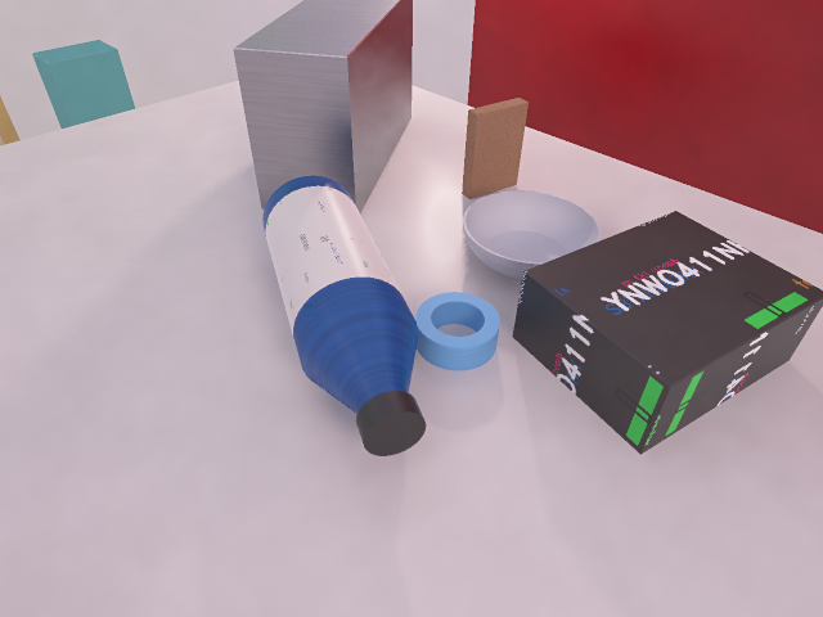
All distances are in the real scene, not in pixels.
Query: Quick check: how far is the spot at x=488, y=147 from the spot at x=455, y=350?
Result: 8.3 inches.
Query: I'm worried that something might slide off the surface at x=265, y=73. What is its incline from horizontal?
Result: 90°.
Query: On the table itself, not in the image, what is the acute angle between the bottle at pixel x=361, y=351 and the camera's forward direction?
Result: 19°.
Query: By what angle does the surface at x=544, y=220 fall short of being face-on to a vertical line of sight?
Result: 48°.
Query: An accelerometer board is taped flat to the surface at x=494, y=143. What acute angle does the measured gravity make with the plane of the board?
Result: 0°.
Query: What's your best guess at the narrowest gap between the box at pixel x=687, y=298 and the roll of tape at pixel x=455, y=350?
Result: 0.4 inches.
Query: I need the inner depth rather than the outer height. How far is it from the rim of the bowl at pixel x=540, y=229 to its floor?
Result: 1.0 inches.
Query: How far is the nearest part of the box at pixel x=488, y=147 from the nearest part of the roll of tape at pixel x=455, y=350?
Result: 5.9 inches.
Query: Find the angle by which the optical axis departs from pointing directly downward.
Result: 50°.
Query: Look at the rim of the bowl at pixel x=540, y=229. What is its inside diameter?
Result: 3.6 inches.
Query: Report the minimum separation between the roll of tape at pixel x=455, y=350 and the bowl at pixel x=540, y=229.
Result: 1.4 inches.
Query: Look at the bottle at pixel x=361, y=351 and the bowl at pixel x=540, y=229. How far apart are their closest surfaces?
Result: 2.6 inches.
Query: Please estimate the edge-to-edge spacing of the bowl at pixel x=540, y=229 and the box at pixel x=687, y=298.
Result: 0.6 inches.
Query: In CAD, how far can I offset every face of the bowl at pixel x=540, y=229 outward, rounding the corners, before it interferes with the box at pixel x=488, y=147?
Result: 1.6 inches.
